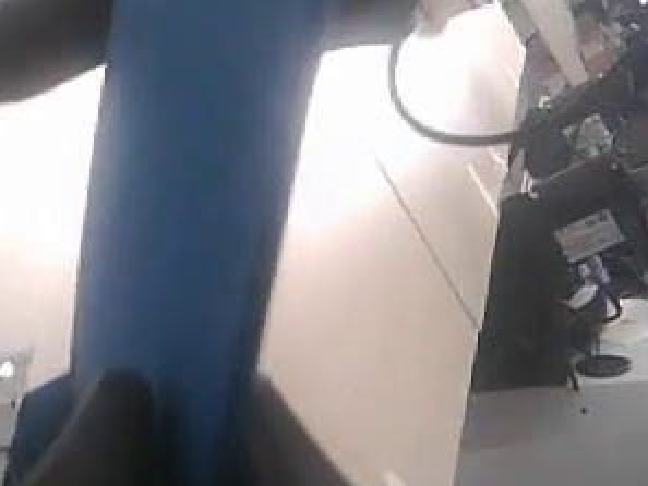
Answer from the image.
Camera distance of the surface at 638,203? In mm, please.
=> about 1106 mm
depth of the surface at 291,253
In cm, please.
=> about 59.7 cm
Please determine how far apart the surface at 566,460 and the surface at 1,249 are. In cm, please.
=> about 106.0 cm
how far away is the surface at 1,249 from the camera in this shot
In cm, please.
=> about 36.7 cm
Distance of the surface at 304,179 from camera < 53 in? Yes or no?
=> yes
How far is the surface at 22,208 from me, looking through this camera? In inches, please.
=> about 15.3 in
